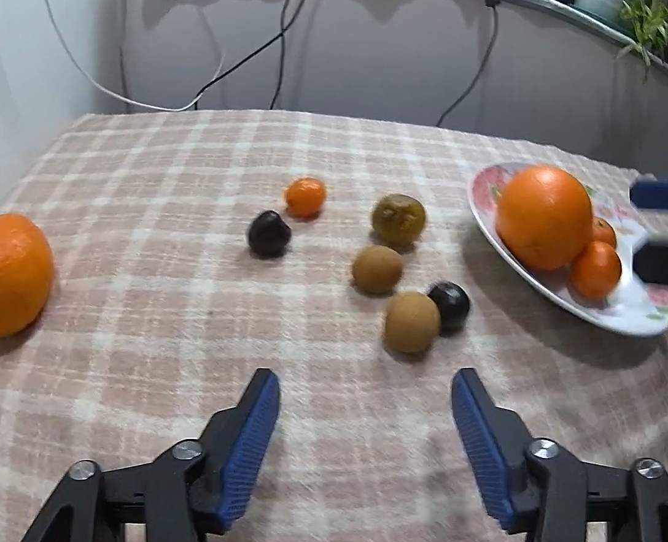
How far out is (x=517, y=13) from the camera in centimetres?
39.7

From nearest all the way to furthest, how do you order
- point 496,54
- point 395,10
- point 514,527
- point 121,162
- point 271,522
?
point 514,527 → point 271,522 → point 121,162 → point 395,10 → point 496,54

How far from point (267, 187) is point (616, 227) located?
0.936ft

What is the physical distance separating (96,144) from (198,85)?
23.3 cm

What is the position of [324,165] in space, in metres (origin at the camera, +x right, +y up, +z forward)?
(-0.008, 0.083, 0.292)

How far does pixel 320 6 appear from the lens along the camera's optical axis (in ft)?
1.323

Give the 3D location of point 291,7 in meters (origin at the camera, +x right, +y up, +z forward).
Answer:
(-0.062, 0.343, 0.403)

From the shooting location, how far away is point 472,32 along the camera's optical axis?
428 millimetres

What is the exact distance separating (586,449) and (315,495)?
0.134m

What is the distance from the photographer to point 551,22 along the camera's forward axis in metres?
0.399

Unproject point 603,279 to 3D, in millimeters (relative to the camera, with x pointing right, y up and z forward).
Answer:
(165, -4, 189)

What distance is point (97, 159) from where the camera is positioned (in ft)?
0.897

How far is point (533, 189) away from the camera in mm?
196

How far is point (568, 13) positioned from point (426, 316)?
54.6 centimetres

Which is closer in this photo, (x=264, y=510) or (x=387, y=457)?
(x=264, y=510)

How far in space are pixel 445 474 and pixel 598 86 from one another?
0.656 m

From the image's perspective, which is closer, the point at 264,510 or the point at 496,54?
the point at 264,510

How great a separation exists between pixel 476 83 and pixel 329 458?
1.784ft

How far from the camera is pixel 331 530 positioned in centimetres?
11.7

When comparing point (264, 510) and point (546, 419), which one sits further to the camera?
point (546, 419)

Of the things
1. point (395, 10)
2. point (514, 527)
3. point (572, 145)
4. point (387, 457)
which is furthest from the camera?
point (572, 145)

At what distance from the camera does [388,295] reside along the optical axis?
0.671 ft

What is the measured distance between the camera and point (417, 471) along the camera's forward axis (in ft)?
0.446
